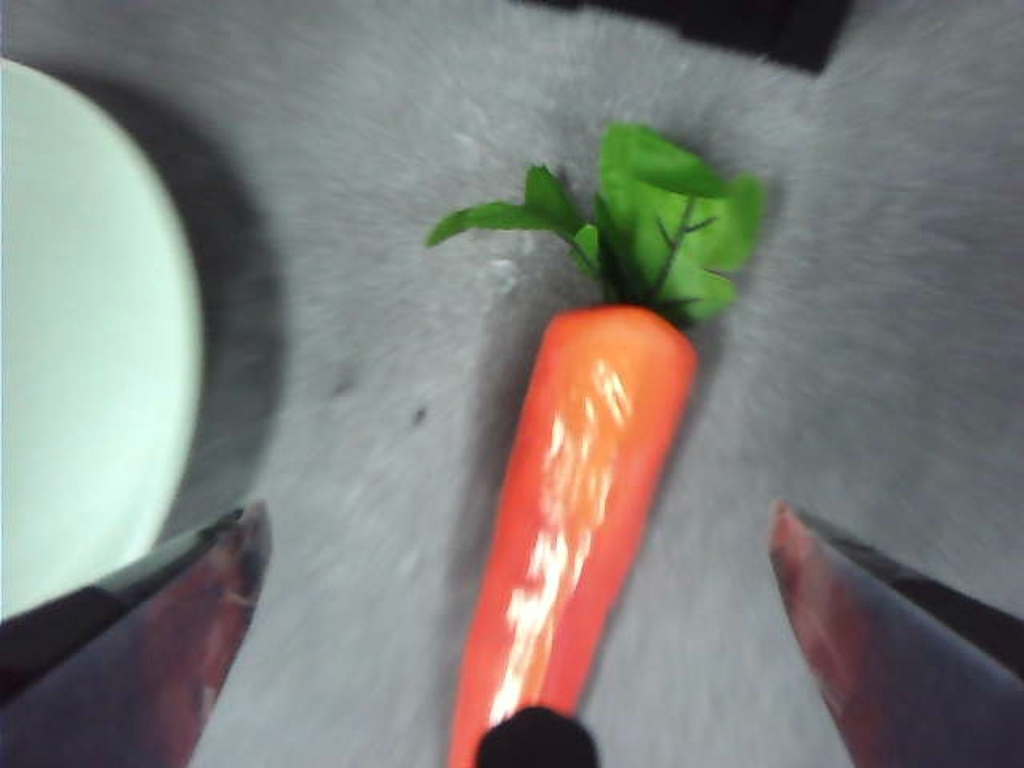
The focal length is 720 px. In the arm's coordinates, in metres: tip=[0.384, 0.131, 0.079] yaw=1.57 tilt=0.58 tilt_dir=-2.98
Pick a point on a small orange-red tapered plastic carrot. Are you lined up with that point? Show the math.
Small orange-red tapered plastic carrot: pixel (576, 464)
Spot straight below the gripper: (537, 522)
Error right in the image: about 0.009 m
Error up in the image: about 0.012 m
Image right, in the arm's axes = (cos(yaw), sin(yaw)) = (cos(1.57), sin(1.57)) = (0.001, 1.000)
Image up, in the arm's axes = (-sin(yaw), cos(yaw)) = (-1.000, 0.001)
Move = error right * image right + error up * image up = 0.009 * (0.001, 1.000) + 0.012 * (-1.000, 0.001) = (-0.012, 0.009) m
Target = tip + move = (0.384, 0.131) + (-0.012, 0.009) = (0.372, 0.140) m
Distance to move = sqrt((-0.012)^2 + 0.009^2) = 0.015 m
Lined up (within 0.02 m)? 0.015 < 0.02, so yes
